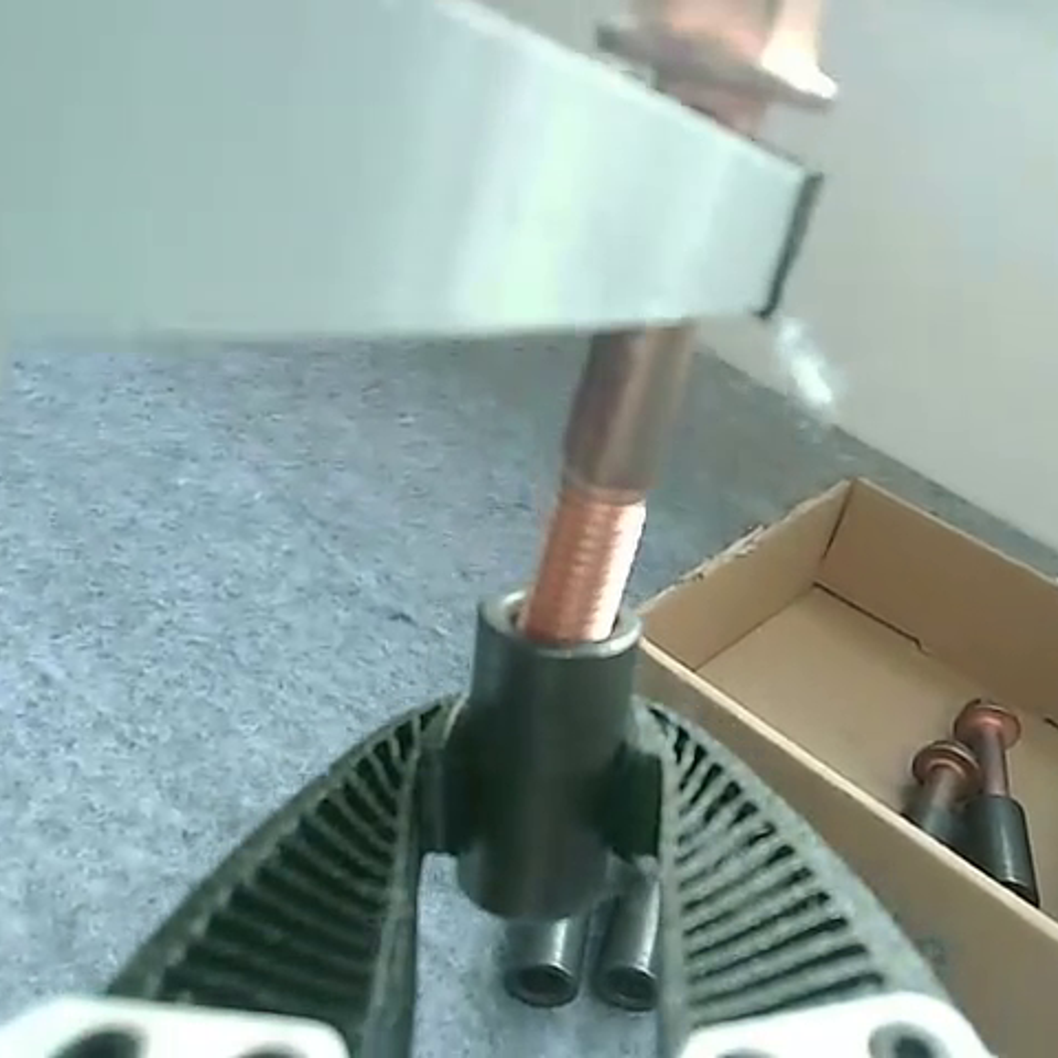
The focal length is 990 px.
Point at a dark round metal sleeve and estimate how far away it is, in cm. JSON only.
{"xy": [543, 721], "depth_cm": 10.3}
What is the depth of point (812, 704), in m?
0.346
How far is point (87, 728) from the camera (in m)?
0.279
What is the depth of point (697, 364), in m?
0.583
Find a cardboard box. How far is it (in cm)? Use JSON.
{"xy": [832, 640], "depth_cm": 37.8}
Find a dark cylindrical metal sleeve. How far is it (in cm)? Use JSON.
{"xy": [543, 953], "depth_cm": 23.3}
